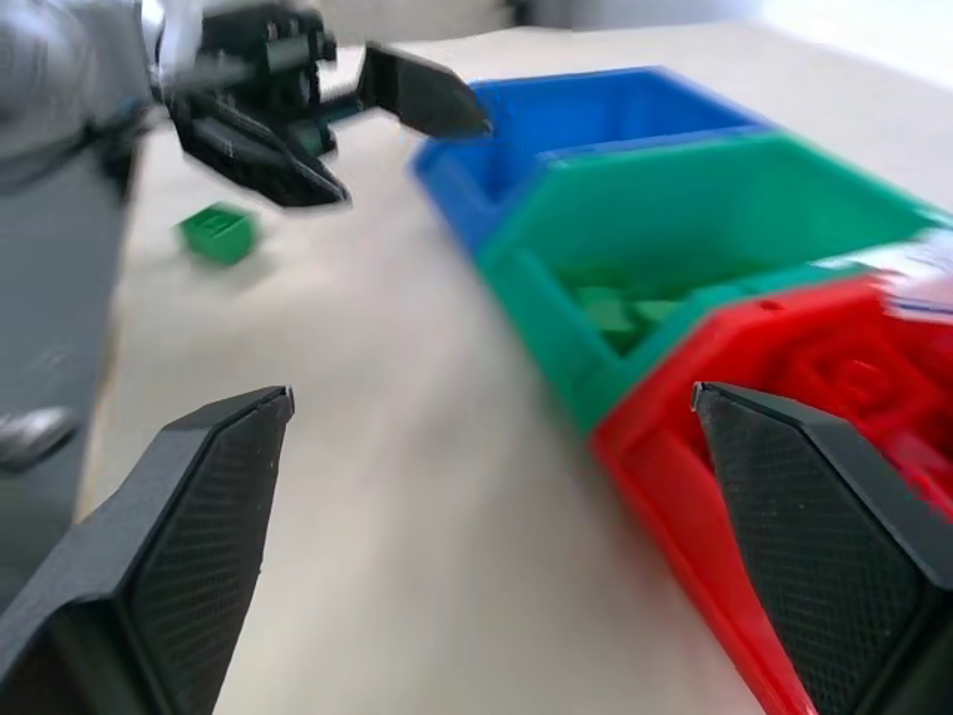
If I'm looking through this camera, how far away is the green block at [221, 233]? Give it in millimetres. 343 millimeters
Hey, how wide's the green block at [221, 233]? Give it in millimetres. 44 millimeters
